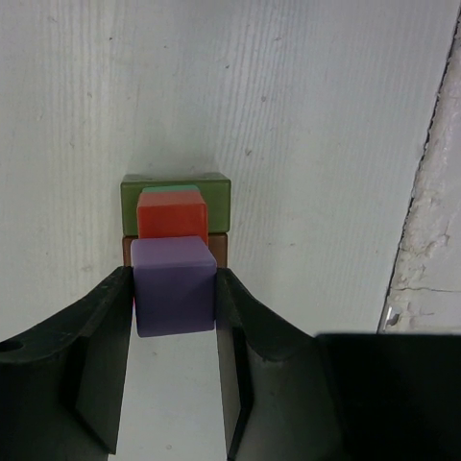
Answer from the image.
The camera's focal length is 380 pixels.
Is the red-orange cube at pixel (173, 213) more than 0.02m from the gripper's fingertips in a straight line? -> yes
For reaching the smooth purple cube at pixel (174, 300), does the red-orange cube at pixel (173, 213) go up or down in the picture? -> down
